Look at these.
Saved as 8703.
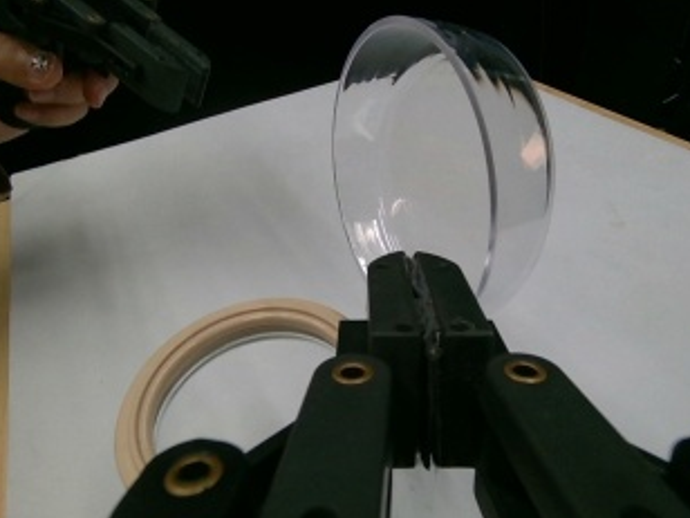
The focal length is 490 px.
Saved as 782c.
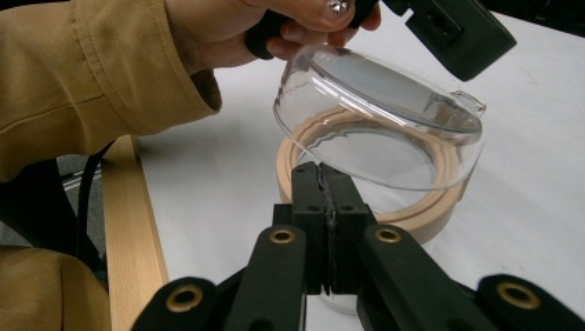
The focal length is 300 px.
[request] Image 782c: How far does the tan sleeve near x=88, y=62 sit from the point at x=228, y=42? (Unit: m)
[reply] 0.093
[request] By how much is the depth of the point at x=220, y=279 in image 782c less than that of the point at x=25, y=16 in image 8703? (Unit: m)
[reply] 0.033
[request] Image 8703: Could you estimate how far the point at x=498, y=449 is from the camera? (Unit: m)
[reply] 0.067
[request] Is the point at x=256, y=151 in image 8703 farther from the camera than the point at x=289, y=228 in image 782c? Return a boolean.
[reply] True
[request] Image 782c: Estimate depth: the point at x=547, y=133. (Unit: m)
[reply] 0.253
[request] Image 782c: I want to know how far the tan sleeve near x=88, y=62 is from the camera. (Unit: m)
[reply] 0.197
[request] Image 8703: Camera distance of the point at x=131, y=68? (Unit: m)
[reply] 0.218
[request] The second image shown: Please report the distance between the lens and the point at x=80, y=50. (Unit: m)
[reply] 0.195
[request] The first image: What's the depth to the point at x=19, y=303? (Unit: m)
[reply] 0.328
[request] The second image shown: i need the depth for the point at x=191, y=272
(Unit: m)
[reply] 0.200
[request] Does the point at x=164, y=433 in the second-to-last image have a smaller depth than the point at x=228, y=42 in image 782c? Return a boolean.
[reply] False
